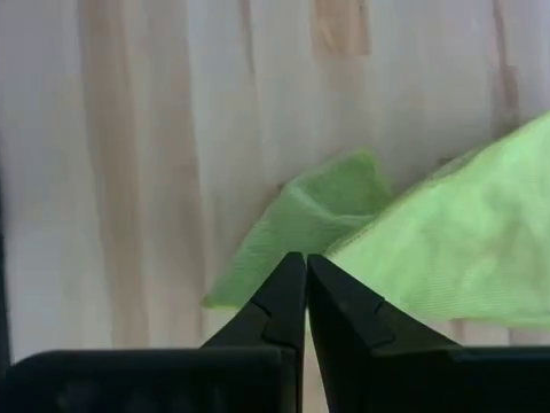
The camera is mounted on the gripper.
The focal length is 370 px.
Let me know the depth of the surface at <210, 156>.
26.5 centimeters
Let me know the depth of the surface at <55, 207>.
26.3 centimeters
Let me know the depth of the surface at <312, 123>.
26.7 centimeters
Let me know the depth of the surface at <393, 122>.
26.8 centimeters
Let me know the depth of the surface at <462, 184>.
25.2 centimeters
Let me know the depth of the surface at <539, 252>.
26.2 centimeters
